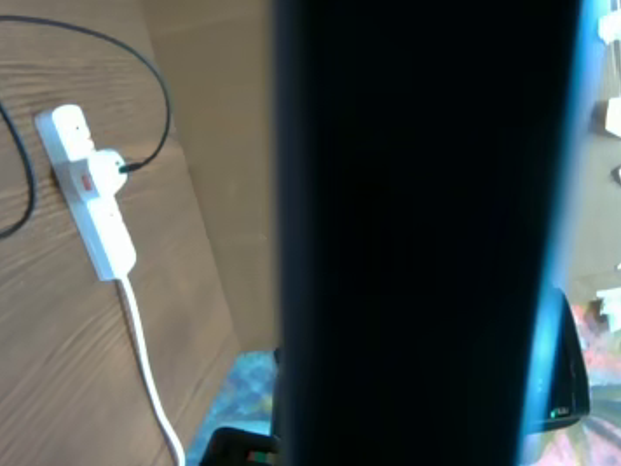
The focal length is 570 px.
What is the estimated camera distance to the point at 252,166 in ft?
3.31

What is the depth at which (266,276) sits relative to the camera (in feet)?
3.50

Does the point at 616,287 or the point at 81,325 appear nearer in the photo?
the point at 81,325

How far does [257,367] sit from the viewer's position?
1.12 metres

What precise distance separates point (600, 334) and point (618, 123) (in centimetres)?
37.7

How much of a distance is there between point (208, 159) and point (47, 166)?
1.285 ft

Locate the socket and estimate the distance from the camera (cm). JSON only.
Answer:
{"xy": [86, 192], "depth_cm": 64.7}

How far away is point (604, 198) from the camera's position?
90.5 cm

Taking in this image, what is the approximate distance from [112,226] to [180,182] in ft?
0.92

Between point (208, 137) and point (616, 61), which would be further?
point (208, 137)

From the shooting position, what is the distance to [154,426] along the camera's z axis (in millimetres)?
753

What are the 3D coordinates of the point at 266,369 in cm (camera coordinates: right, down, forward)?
(-8.4, 26.4, 112.1)

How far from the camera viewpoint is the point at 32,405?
555 mm

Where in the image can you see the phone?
(426, 219)

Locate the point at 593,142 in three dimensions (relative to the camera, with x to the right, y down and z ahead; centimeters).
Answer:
(46.0, -14.7, 87.9)

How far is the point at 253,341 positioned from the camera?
3.627 feet

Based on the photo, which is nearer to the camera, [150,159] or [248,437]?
[248,437]

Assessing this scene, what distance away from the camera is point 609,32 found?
0.82 meters

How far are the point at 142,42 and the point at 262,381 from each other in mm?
653
